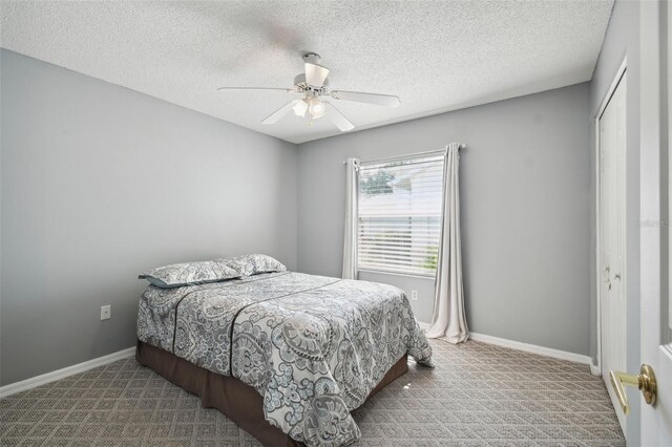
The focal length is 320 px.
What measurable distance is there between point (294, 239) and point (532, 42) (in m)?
3.63

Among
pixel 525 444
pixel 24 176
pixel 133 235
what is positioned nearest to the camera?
pixel 525 444

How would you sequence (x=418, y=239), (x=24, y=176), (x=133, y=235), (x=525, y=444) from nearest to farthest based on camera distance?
(x=525, y=444), (x=24, y=176), (x=133, y=235), (x=418, y=239)

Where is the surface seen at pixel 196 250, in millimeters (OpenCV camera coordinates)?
(-1539, 296, 3521)

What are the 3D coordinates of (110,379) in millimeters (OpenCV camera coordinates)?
(-1800, 1246, 2545)

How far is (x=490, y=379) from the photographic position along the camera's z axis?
2.56 meters

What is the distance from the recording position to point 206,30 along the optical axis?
2127 mm

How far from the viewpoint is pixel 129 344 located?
2986 mm

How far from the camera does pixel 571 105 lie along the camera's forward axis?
9.46ft

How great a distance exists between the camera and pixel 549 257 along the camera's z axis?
299cm

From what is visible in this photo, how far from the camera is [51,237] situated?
2.52 meters

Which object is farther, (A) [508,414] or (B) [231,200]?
(B) [231,200]

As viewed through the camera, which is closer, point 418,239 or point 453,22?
point 453,22

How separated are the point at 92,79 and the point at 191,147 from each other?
0.99 meters

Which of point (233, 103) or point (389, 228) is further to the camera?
point (389, 228)

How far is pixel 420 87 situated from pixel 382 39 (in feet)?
2.84

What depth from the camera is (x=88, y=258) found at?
2.72 meters

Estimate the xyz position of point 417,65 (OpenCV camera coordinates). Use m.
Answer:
(0.65, -1.27, 2.55)

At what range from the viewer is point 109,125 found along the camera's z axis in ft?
9.43

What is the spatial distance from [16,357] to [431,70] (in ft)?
12.7

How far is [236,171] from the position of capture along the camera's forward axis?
3.97 metres

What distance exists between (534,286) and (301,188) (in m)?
3.22

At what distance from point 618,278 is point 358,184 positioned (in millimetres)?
2850
